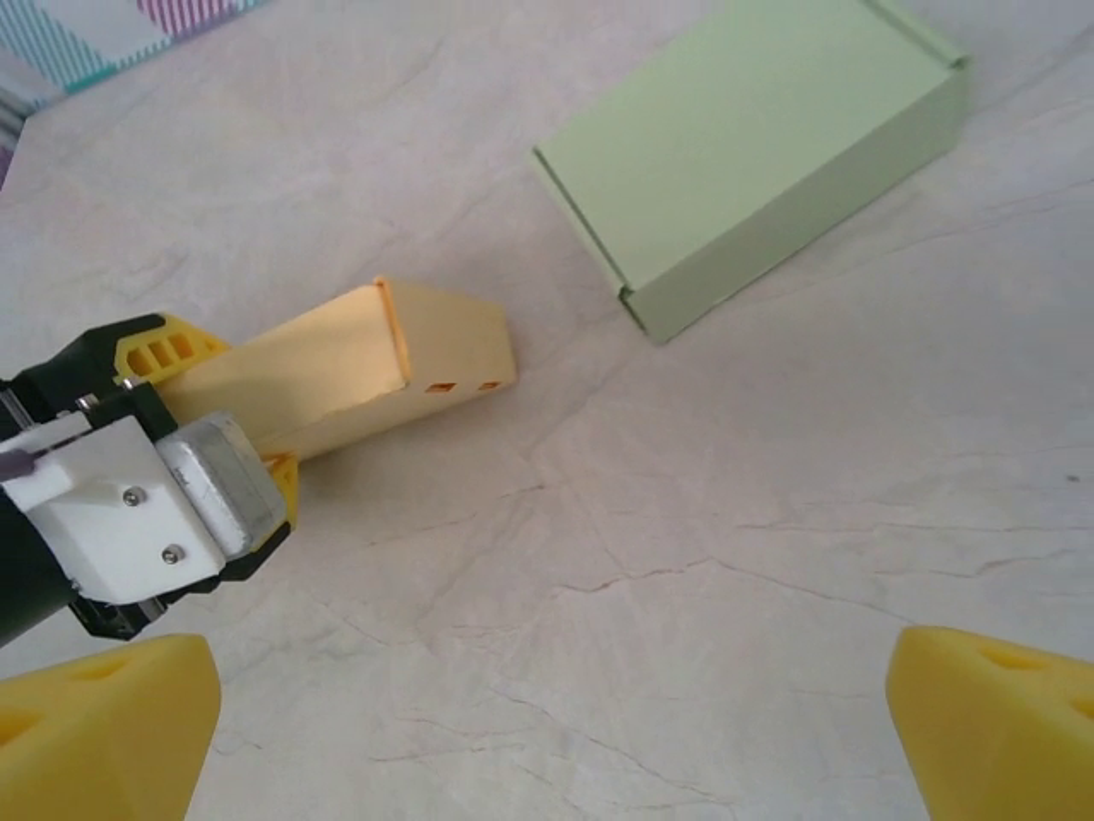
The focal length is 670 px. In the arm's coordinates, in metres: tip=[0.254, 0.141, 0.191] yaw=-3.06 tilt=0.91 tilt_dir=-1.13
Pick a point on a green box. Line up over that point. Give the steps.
Green box: pixel (776, 118)
Spot straight below the gripper: (750, 671)
Offset right in the picture ~ 0.041 m
Offset up in the picture ~ 0.204 m
Picture right, in the arm's axes = (cos(yaw), sin(yaw)) = (cos(-3.06), sin(-3.06)) = (-0.997, -0.082)
Picture up, in the arm's axes = (-sin(yaw), cos(yaw)) = (0.082, -0.997)
Move = offset right * picture right + offset up * picture up = 0.041 * (-0.997, -0.082) + 0.204 * (0.082, -0.997) = (-0.024, -0.207) m
New position = tip + move = (0.254, 0.141) + (-0.024, -0.207) = (0.230, -0.066) m
Length of the move = sqrt((-0.024)**2 + (-0.207)**2) = 0.208 m
Lined up already (within 0.02 m)? 0.208 >= 0.02, so no
